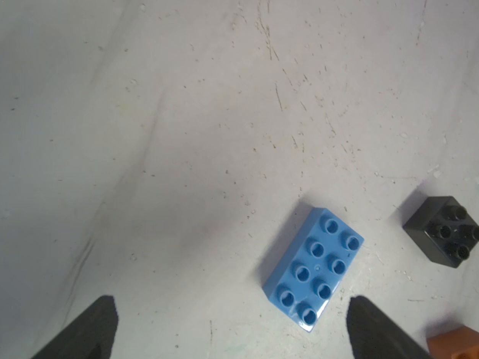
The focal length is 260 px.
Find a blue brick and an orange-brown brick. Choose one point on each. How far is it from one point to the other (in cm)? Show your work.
Blue brick: at (304, 280), depth ≈ 15.4 cm
Orange-brown brick: at (465, 351), depth ≈ 16.0 cm
Offset across the image ≈ 11.1 cm
Depth offset = 16.0 − 15.4 = 0.6 cm
Straight-line distance = √(offset across the image² + depth offset²) = √(11.1² + 0.6²) = 11.1 cm
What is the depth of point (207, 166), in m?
0.18
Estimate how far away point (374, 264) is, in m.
0.18
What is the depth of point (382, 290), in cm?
18.0
